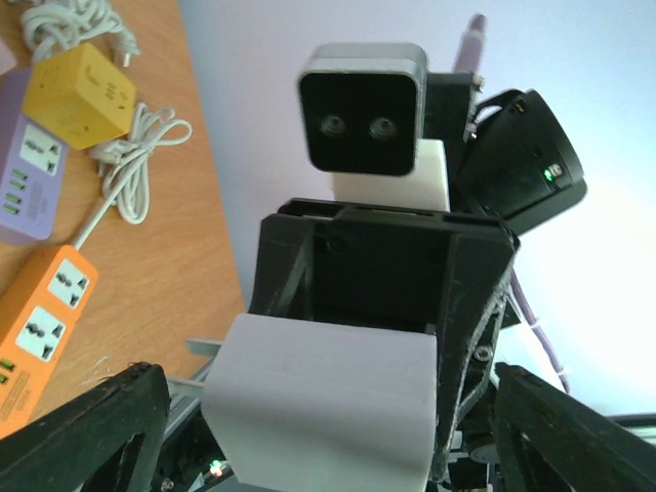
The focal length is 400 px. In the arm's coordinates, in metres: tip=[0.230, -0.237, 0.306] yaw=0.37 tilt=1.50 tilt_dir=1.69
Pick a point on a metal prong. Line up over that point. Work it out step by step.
Metal prong: at (190, 388)
Going straight down, the gripper lands at: (327, 385)
Gap right in the image ~ 0.001 m
Gap up in the image ~ 0.004 m
Image right, in the arm's axes = (cos(yaw), sin(yaw)) = (cos(0.37), sin(0.37)) = (0.932, 0.362)
Image up, in the arm's axes = (-sin(yaw), cos(yaw)) = (-0.362, 0.932)
Move = gap right * image right + gap up * image up = 0.001 * (0.932, 0.362) + 0.004 * (-0.362, 0.932) = (-0.001, 0.004) m
Target = tip + move = (0.230, -0.237) + (-0.001, 0.004) = (0.229, -0.233) m
Distance to move = sqrt((-0.001)**2 + 0.004**2) = 0.004 m
Lined up to begin with (within 0.02 m)? 0.004 < 0.02, so yes
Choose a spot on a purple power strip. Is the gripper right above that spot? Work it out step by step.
Purple power strip: at (33, 154)
Going straight down, the gripper lands at: (327, 385)
Gap right in the image ~ 0.003 m
Gap up in the image ~ 0.249 m
Image right, in the arm's axes = (cos(yaw), sin(yaw)) = (cos(0.37), sin(0.37)) = (0.932, 0.362)
Image up, in the arm's axes = (-sin(yaw), cos(yaw)) = (-0.362, 0.932)
Move = gap right * image right + gap up * image up = 0.003 * (0.932, 0.362) + 0.249 * (-0.362, 0.932) = (-0.087, 0.233) m
Target = tip + move = (0.230, -0.237) + (-0.087, 0.233) = (0.143, -0.004) m
Distance to move = sqrt((-0.087)**2 + 0.233**2) = 0.249 m
Lined up (within 0.02 m)? 0.249 >= 0.02, so no
